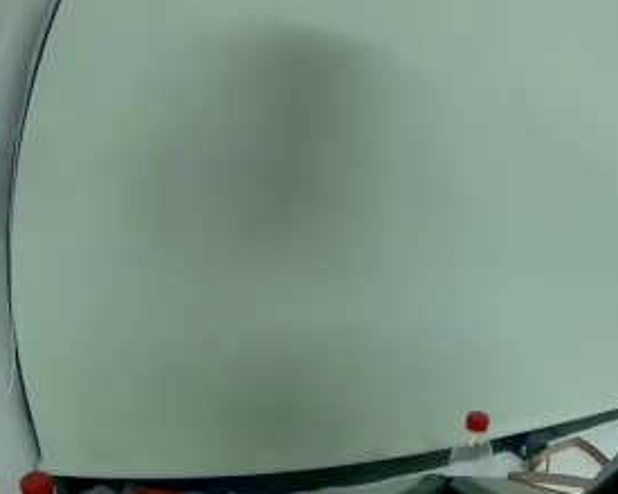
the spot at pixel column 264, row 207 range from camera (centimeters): 45.1
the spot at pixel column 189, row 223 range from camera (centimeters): 44.2
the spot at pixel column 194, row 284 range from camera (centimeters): 44.3
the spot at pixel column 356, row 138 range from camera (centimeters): 46.3
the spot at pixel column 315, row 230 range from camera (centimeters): 45.8
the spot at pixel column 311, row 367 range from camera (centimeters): 45.7
